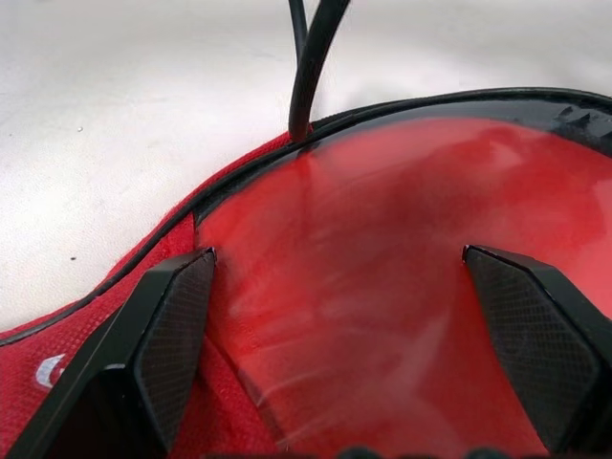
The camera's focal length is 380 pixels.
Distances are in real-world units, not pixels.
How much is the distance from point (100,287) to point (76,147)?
I get 6.2cm.
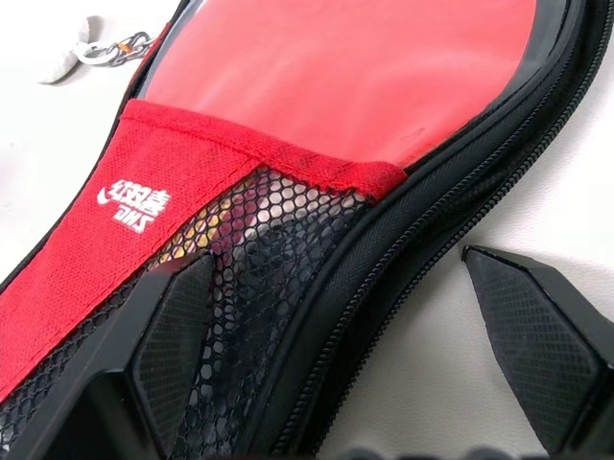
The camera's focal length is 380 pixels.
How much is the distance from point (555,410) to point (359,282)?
I get 4.3cm.
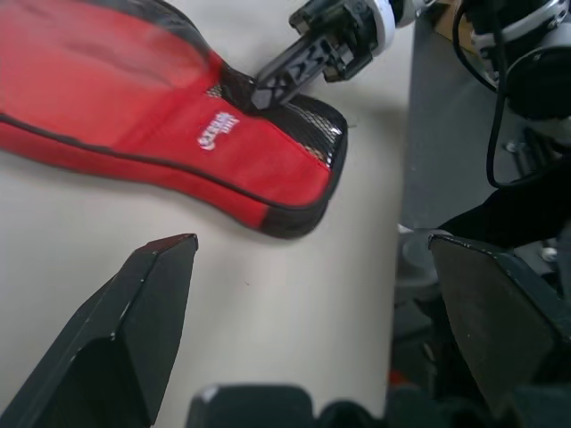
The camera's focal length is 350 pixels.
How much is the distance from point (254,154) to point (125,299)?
I get 16.1cm.
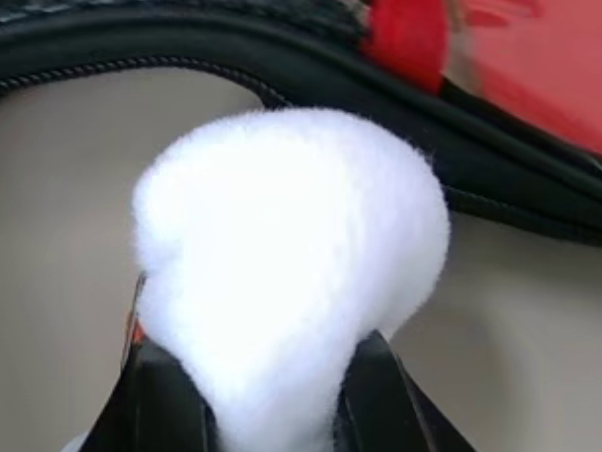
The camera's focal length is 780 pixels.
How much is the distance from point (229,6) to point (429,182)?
I get 4.6cm.
